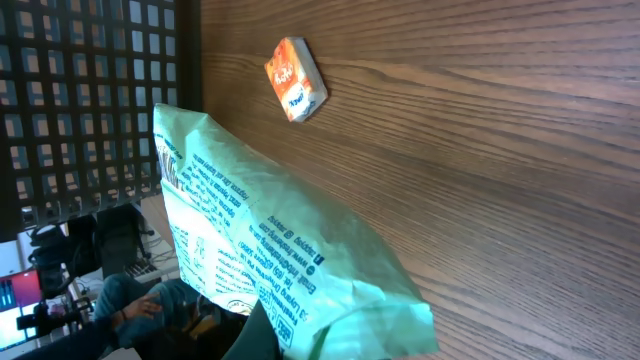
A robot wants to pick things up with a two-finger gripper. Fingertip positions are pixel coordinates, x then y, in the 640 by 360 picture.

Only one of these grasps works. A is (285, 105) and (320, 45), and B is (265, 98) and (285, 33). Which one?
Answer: A

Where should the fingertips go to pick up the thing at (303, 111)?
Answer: [[298, 124], [321, 54]]

